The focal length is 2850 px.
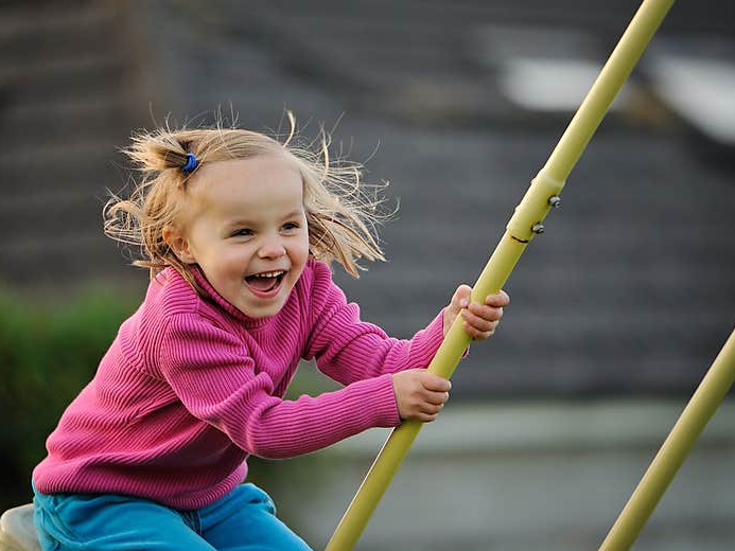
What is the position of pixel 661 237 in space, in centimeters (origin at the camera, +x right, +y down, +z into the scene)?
(192, -25, 1865)

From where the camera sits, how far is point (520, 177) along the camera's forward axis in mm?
18179

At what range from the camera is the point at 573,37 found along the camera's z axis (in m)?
22.6

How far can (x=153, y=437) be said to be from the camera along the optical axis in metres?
5.14

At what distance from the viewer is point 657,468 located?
197 inches

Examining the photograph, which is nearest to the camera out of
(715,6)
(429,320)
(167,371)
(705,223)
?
(167,371)

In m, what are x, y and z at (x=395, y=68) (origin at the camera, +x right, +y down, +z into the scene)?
(0.20, -1.48, 20.33)

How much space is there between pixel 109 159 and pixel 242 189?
10932 mm

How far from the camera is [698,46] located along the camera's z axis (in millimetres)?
23410

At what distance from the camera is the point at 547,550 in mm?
16441

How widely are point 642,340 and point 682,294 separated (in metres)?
0.98

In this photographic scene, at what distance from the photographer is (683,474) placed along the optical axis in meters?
17.5

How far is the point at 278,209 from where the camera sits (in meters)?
4.96

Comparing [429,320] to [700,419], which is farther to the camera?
[429,320]

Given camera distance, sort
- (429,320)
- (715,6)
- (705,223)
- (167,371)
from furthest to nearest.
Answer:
(715,6) > (705,223) > (429,320) > (167,371)

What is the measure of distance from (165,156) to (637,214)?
45.2 ft

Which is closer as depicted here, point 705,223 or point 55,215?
point 55,215

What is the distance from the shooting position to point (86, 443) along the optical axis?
17.3ft

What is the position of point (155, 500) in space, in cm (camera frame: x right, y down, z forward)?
(-39, 41, 522)

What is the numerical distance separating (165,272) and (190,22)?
12.3 metres

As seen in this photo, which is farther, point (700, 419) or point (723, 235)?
point (723, 235)

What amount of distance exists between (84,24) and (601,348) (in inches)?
146

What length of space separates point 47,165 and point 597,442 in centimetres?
357
